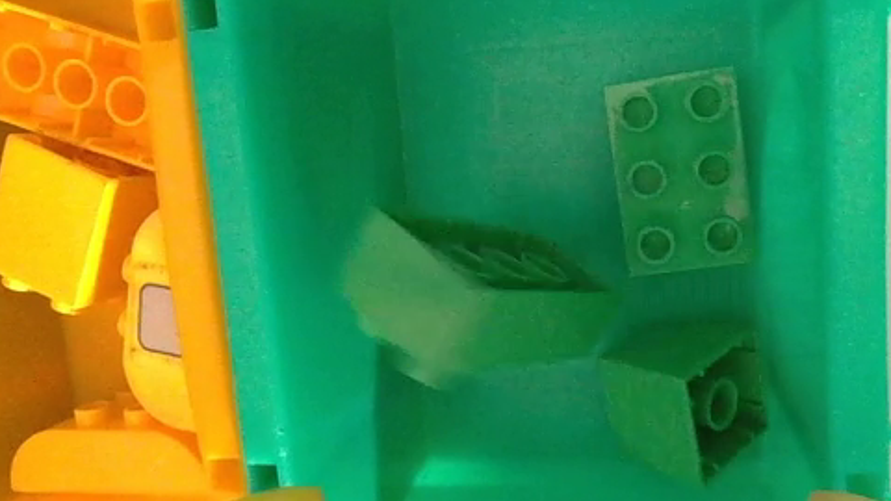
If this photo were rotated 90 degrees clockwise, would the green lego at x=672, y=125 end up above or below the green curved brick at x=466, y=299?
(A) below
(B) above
(A) below
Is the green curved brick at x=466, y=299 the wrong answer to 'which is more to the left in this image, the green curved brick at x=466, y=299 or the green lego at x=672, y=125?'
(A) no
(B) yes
(A) no
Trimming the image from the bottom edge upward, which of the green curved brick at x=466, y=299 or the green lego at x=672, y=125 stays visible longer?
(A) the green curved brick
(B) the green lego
(B) the green lego
